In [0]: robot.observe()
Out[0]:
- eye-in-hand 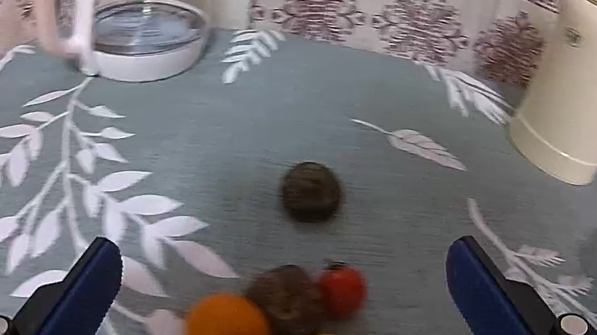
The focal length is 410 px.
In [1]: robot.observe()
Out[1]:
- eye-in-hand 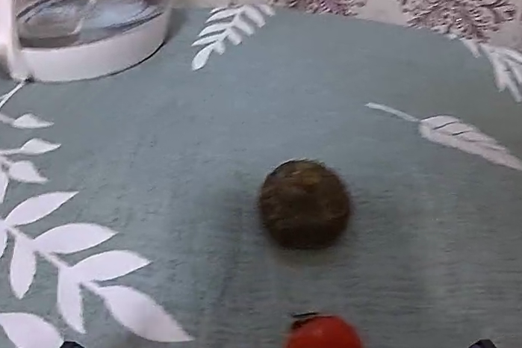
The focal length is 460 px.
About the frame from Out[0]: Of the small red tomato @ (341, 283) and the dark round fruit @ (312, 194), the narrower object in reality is the small red tomato.
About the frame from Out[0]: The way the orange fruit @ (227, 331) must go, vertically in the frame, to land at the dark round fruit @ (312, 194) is up.
